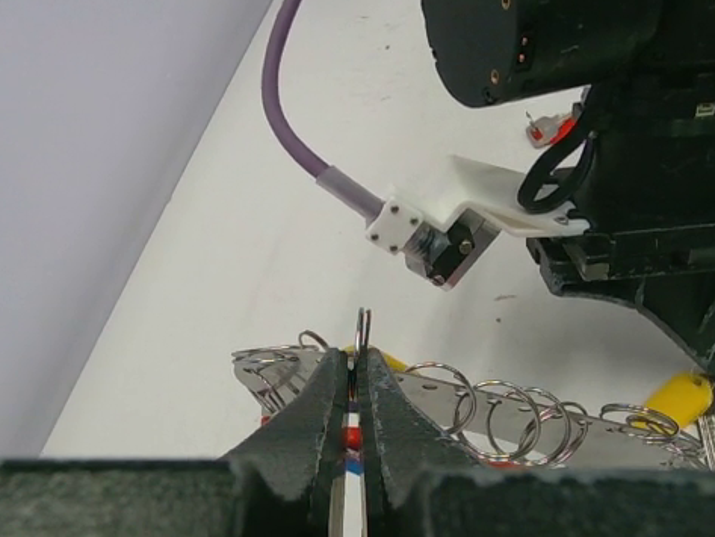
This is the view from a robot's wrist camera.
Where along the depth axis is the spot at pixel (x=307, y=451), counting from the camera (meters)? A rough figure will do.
Its depth is about 0.08 m.
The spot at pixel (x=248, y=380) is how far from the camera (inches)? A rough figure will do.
The camera is 6 in from the spot at pixel (x=248, y=380).
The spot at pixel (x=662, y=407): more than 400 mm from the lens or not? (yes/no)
no
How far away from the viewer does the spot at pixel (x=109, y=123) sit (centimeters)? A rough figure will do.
I'd estimate 69 cm.
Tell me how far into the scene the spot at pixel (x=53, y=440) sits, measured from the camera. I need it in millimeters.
I'd estimate 619 mm.
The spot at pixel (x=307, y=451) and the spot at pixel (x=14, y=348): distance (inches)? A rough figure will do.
I get 26 in.
